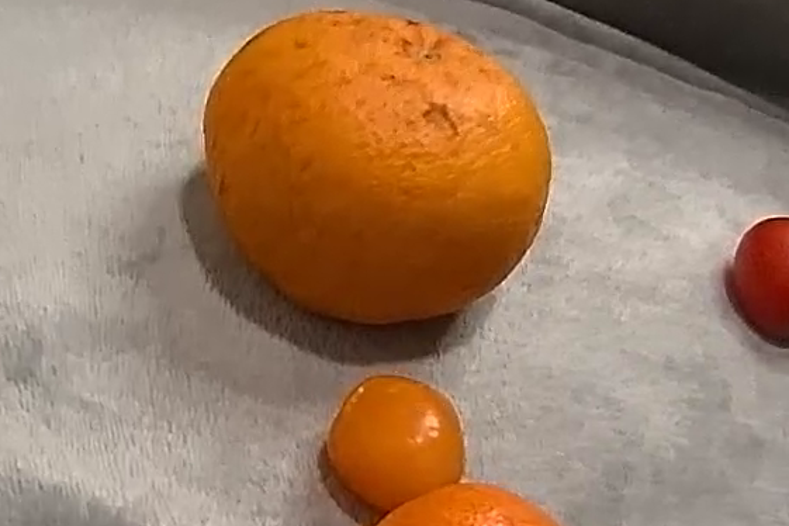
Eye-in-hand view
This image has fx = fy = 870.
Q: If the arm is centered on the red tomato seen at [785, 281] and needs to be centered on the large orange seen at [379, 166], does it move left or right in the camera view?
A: Left.
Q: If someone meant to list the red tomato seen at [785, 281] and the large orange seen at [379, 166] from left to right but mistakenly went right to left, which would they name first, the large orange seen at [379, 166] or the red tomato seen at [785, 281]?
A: The red tomato.
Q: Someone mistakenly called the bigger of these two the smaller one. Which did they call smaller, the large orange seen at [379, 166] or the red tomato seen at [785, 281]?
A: The large orange.
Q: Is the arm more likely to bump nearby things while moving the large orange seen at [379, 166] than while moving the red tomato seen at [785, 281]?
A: Yes.
